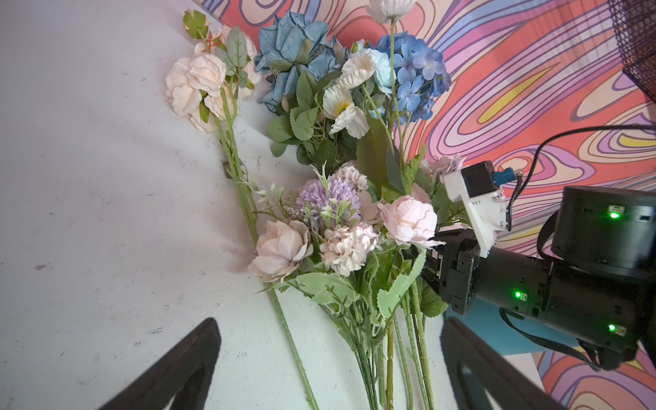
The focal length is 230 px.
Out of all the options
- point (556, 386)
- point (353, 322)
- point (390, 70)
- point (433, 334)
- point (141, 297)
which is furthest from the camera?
point (556, 386)

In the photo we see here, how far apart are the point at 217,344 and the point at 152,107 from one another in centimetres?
24.3

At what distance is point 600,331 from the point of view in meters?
0.174

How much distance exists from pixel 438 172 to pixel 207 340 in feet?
1.262

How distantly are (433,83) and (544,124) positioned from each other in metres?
0.396

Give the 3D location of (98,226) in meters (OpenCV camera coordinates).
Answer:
(-0.173, 0.017, 0.170)

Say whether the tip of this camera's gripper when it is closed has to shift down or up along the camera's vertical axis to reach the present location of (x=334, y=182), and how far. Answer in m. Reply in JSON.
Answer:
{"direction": "up", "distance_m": 0.067}

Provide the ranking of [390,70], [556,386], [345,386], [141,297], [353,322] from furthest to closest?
[556,386] > [390,70] > [345,386] > [353,322] > [141,297]

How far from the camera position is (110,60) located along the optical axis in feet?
0.744

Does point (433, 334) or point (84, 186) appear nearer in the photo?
point (84, 186)

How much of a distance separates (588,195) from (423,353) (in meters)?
0.236

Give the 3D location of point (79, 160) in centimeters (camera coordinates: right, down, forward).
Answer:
(-19.7, -3.0, 17.9)

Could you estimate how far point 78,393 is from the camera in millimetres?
135

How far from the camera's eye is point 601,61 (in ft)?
1.372

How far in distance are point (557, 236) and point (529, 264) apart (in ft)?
0.144

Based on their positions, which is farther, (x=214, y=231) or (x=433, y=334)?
(x=433, y=334)

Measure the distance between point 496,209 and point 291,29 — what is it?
0.917 ft

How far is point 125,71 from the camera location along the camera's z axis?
232 millimetres

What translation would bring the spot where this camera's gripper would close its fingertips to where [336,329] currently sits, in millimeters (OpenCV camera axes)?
(7, 86, 167)

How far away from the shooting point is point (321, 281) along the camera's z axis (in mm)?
188

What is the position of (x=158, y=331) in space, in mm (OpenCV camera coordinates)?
(-126, 89, 167)

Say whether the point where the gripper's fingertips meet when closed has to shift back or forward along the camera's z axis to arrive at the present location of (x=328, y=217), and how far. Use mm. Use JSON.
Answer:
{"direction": "forward", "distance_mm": 101}

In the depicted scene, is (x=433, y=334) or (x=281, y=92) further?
(x=433, y=334)

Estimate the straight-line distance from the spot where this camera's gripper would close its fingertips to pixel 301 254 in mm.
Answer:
92

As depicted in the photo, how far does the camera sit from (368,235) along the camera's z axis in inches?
7.71

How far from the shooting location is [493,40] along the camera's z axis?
0.401 metres

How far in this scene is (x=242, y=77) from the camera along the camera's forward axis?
0.894ft
